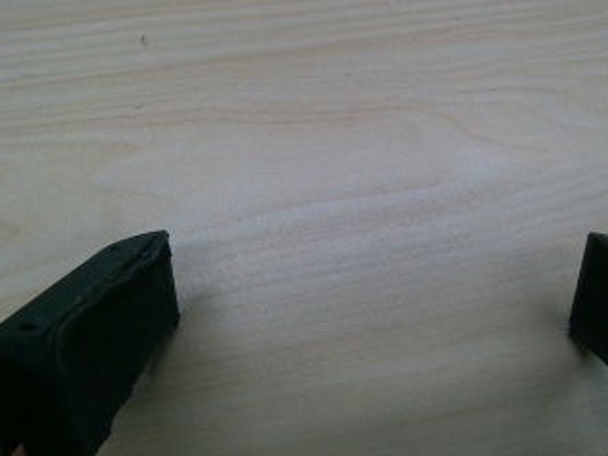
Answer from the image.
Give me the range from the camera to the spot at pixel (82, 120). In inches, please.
5.1 inches

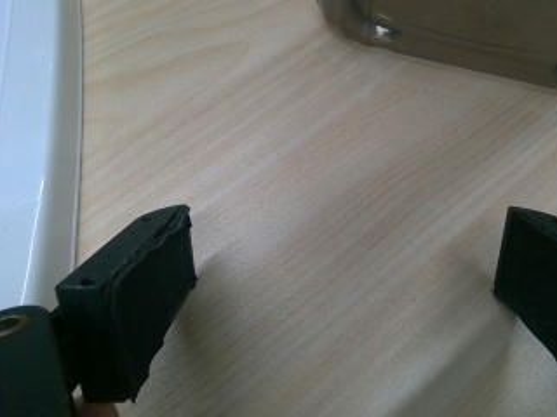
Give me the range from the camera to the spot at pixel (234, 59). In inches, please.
5.7 inches

